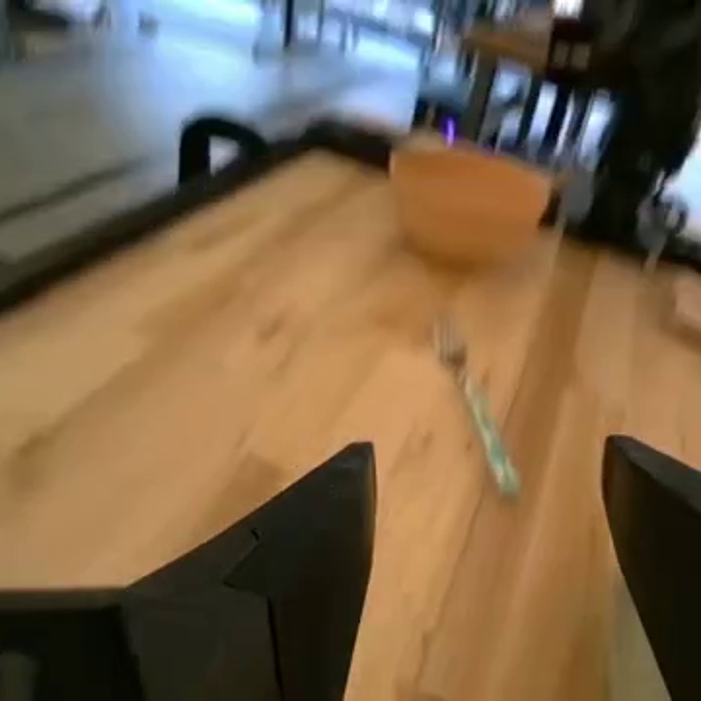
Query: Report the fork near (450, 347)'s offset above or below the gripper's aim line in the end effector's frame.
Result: down: 10.1 cm
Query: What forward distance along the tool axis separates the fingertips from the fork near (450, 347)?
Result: approx. 35.9 cm
